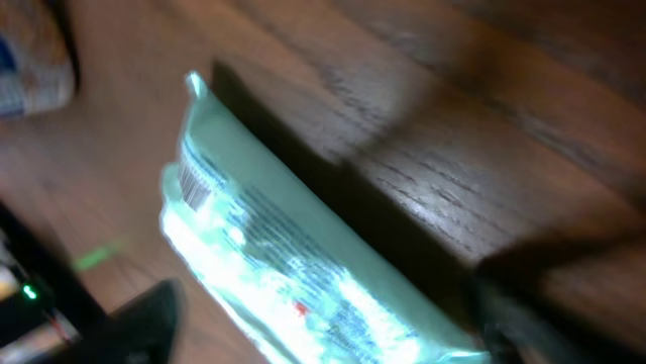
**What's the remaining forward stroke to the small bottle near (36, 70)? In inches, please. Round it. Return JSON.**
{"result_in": 4}

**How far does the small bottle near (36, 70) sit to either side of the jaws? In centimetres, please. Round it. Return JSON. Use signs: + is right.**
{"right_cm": -14}

